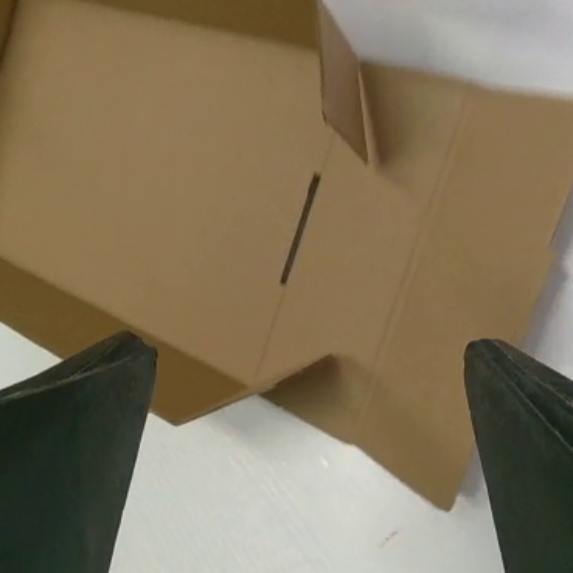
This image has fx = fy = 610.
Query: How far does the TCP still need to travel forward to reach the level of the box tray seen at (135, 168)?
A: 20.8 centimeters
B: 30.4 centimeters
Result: A: 20.8 centimeters
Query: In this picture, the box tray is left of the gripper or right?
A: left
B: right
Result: A: left
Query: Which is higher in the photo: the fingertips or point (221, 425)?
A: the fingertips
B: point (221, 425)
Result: A: the fingertips
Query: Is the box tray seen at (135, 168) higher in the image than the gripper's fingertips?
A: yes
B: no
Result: A: yes
